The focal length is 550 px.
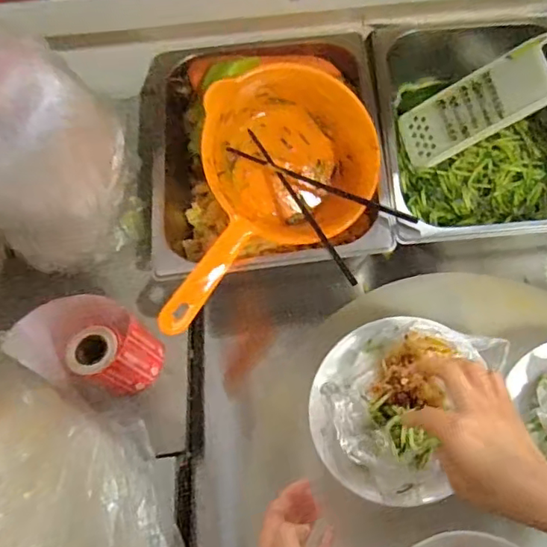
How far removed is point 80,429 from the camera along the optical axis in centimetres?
58.9

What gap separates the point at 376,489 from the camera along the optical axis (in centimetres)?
51.2

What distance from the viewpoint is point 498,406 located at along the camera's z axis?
0.411 m

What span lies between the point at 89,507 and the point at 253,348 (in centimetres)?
31.2

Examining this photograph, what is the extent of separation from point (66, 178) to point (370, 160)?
30.6 centimetres

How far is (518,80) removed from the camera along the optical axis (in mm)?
637

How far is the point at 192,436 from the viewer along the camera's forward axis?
64.5cm

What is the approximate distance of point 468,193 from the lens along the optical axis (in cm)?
68.7

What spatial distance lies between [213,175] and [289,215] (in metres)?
0.129

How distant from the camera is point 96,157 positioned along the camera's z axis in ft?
2.047

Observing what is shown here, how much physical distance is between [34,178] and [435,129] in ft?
1.511

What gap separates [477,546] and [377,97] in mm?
525

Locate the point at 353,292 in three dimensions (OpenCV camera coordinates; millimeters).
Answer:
(114, 27, 733)

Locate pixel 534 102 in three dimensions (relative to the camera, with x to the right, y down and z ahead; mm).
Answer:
(324, -212, 628)

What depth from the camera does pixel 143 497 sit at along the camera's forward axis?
553 millimetres

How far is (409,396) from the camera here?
0.518m

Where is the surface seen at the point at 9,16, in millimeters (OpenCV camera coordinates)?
(-252, -260, 652)
